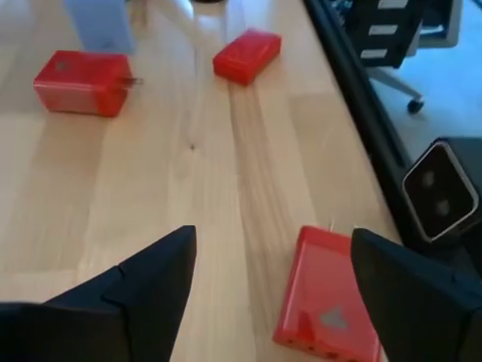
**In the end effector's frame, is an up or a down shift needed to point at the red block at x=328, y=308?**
The gripper should go down.

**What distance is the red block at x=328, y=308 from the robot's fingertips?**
The red block at x=328, y=308 is 2.3 in away.

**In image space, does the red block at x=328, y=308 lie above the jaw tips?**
No.

